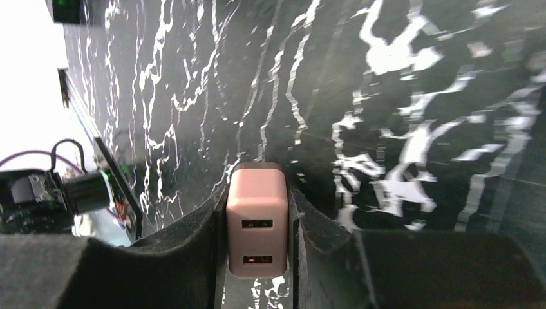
The spot at <299, 141> is at a depth of 15 centimeters.
Measured from the camera, the spot at <105, 38> is 34 centimeters away.
From the viewpoint of this photo, the spot at <454, 131> is 9 centimeters away.
